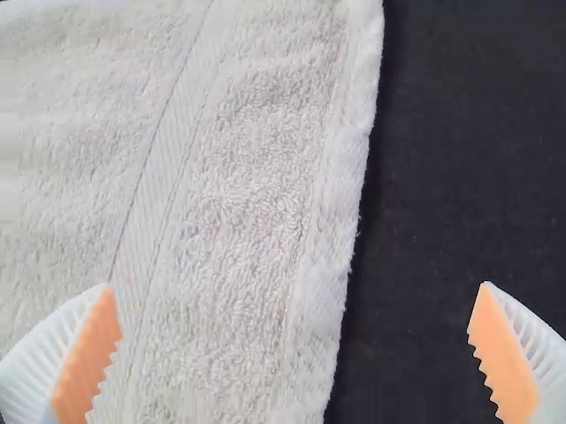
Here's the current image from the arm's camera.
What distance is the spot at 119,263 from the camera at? The depth of the spot at 119,263 is 17 cm.
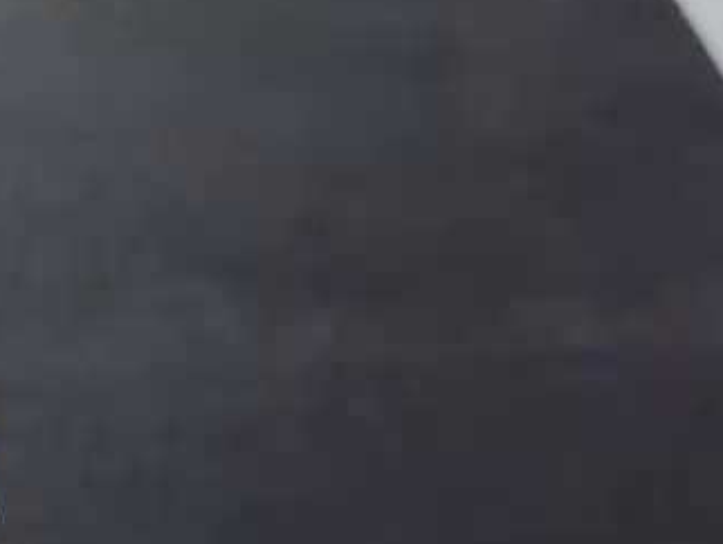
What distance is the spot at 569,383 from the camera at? The depth of the spot at 569,383 is 43 cm.
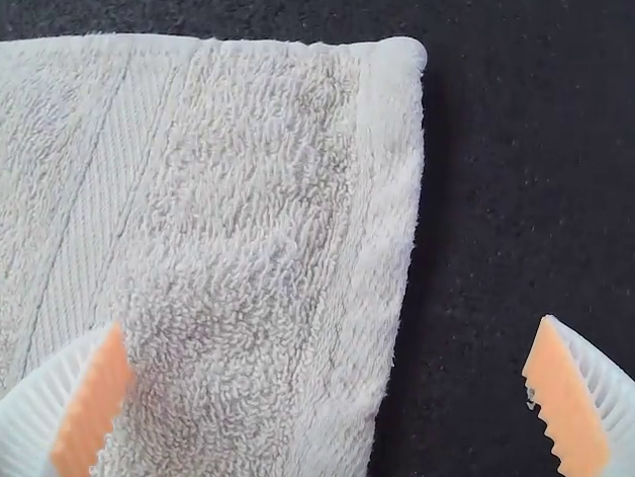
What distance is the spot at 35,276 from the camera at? The depth of the spot at 35,276 is 12 cm.
